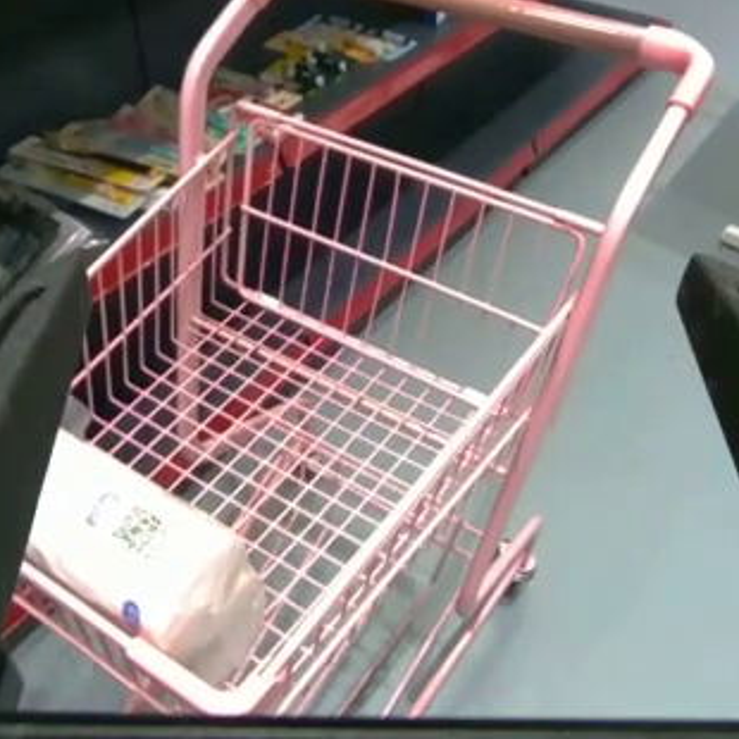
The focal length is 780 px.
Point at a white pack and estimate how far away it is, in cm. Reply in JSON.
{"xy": [144, 561], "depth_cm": 43.9}
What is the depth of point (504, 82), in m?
1.957
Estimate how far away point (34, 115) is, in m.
1.171
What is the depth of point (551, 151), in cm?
205.3
